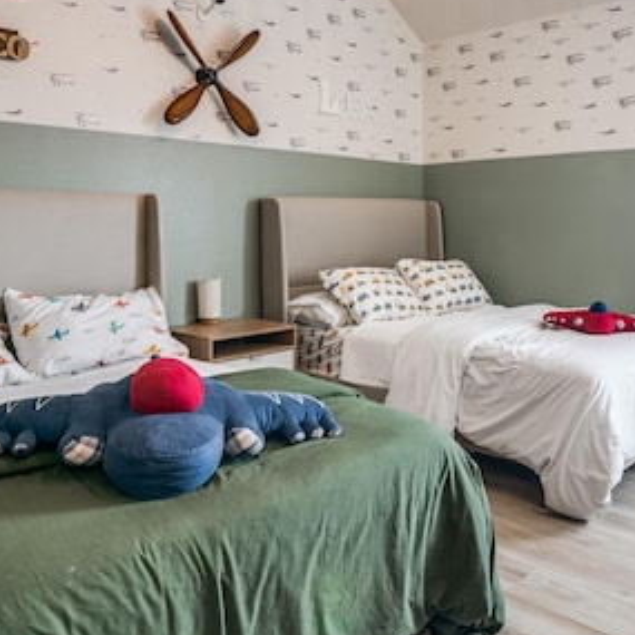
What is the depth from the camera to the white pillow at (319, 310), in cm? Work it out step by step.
Edges: (287, 315), (349, 315)
Real size across the line of sight ≈ 32.9 cm
Size in the image = 349 - 287 = 62 px
Focal length ≈ 670 px
Distance from the camera = focal length × real size / size in the image = 670 × 32.9 / 62 = 355.5 cm
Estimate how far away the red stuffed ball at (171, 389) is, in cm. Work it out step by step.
Edges: (128, 386), (205, 386)
Real size across the line of sight ≈ 18.1 cm
Size in the image = 205 - 128 = 77 px
Distance from the camera = focal length × real size / size in the image = 670 × 18.1 / 77 = 157.5 cm
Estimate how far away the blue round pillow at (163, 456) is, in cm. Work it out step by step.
Edges: (102, 456), (224, 456)
Real size across the line of sight ≈ 25.4 cm
Size in the image = 224 - 102 = 122 px
Distance from the camera = focal length × real size / size in the image = 670 × 25.4 / 122 = 139.5 cm
